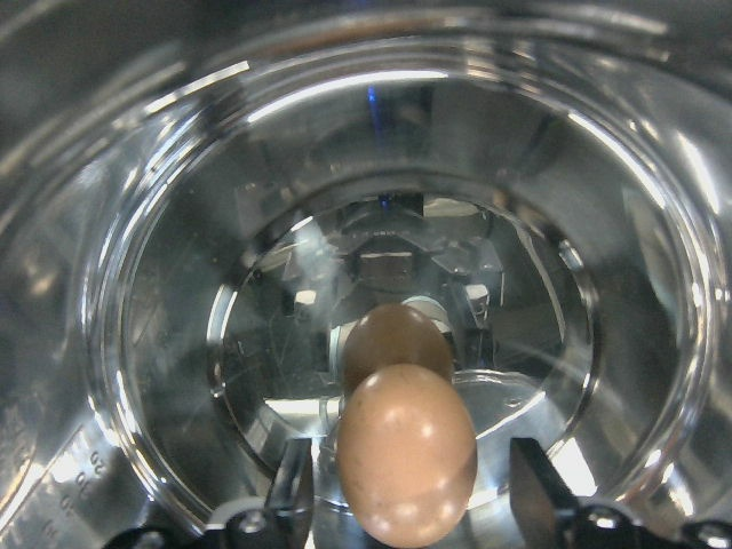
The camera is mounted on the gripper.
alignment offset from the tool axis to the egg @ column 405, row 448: Left: 0.1 in / up: 0.7 in
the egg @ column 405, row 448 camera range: 5.2 in
